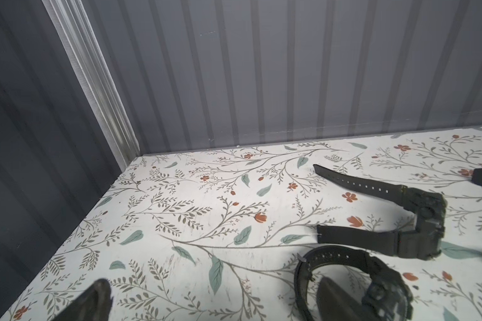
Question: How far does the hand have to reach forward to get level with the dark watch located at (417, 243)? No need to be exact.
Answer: 7 centimeters.

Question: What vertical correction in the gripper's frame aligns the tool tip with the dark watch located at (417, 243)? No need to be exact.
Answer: Down by 5 centimeters.

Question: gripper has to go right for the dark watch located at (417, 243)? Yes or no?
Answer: Yes.

